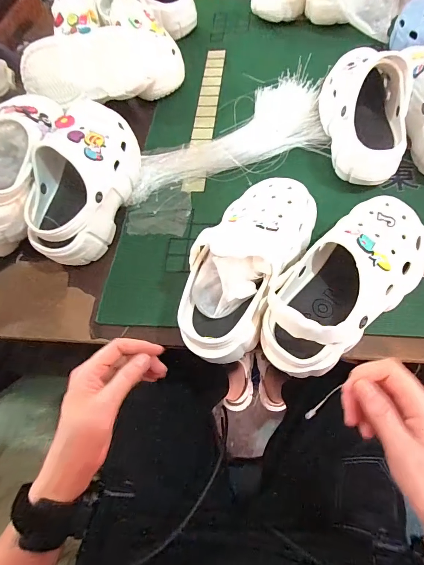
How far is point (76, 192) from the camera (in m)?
0.423
